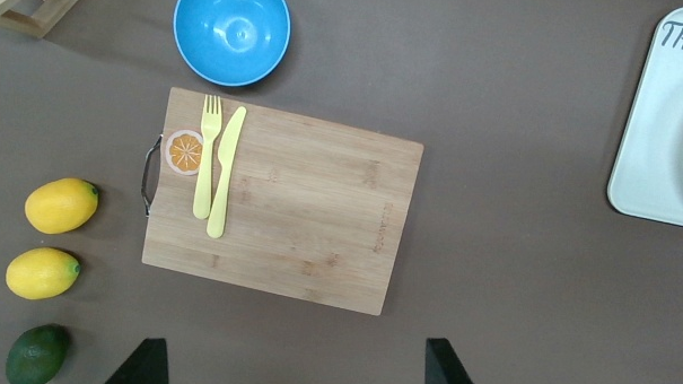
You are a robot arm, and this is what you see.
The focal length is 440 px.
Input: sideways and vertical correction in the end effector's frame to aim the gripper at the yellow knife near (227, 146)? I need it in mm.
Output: 114 mm to the left, 73 mm up
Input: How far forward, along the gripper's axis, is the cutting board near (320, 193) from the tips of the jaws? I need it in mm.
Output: approx. 402 mm
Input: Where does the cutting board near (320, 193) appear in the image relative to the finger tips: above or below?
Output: above
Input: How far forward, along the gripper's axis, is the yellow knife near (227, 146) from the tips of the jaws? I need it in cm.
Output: approx. 39.5 cm
